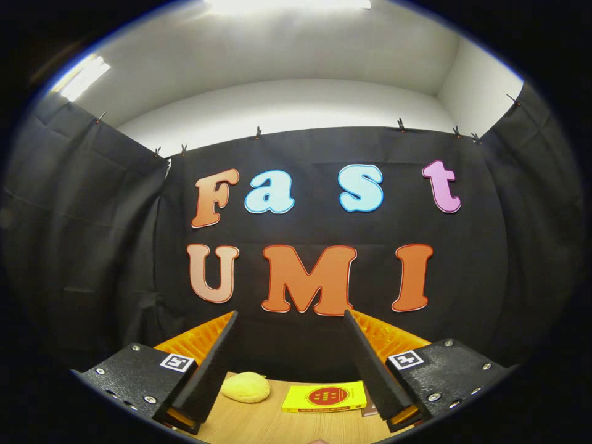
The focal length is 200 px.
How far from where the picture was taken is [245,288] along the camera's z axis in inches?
30.36

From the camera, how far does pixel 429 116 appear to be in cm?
112.1

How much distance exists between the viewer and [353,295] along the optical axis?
2.165 ft

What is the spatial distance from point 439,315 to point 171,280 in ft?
4.138

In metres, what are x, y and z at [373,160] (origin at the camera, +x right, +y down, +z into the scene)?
(0.333, -0.309, 0.793)

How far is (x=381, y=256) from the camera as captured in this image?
2.219 ft

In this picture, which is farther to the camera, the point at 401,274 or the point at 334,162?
the point at 334,162

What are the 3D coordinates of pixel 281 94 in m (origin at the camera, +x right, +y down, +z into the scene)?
(-0.115, -1.239, 1.390)

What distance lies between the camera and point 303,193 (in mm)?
829

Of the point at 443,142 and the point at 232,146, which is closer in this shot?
the point at 443,142

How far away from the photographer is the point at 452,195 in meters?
0.655

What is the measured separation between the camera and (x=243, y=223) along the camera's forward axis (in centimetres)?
86.3

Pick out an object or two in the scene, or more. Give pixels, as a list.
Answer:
- wooden table [259,425]
- yellow flat box [324,396]

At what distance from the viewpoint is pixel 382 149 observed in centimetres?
79.8

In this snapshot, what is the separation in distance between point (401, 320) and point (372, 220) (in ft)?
1.479

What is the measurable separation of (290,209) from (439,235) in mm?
617

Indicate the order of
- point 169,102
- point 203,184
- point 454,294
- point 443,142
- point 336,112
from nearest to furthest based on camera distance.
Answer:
point 454,294 < point 443,142 < point 203,184 < point 336,112 < point 169,102

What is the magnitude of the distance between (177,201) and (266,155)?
59.8cm
